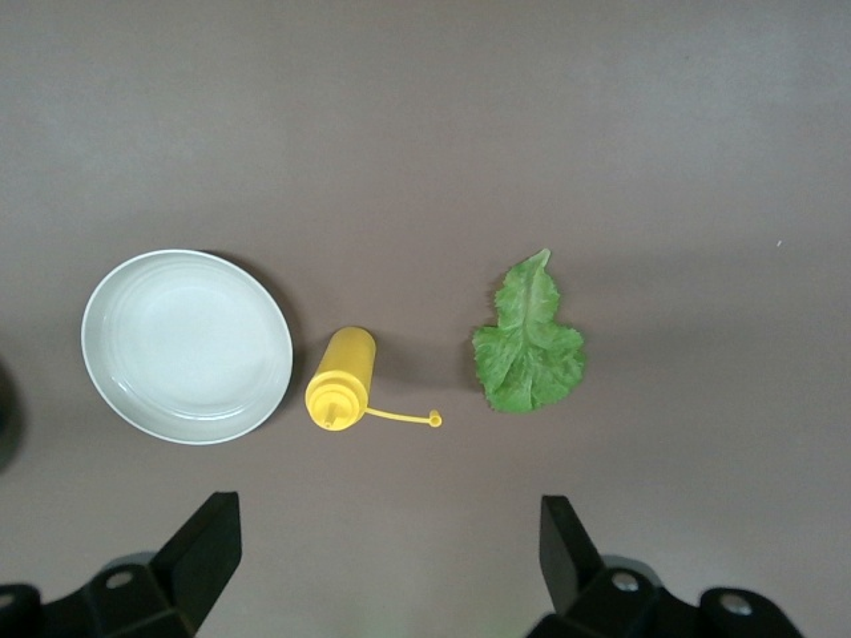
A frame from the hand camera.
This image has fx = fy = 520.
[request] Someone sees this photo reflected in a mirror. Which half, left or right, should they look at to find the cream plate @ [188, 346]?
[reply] Right.
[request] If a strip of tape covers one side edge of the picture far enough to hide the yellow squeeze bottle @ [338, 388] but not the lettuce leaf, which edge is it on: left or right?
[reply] Left.
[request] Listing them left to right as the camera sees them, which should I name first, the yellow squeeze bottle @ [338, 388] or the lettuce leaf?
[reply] The yellow squeeze bottle.
